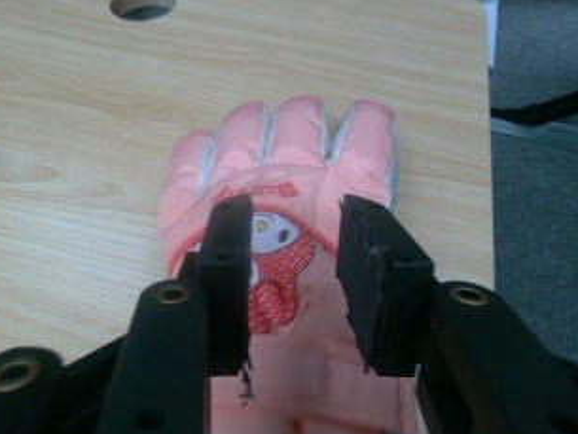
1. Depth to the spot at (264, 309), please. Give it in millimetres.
About 143 mm.
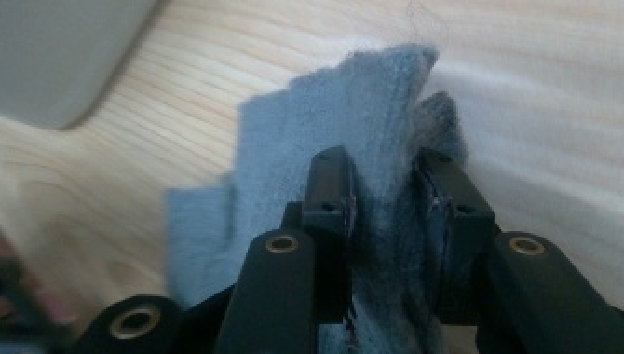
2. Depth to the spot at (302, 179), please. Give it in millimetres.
About 128 mm.
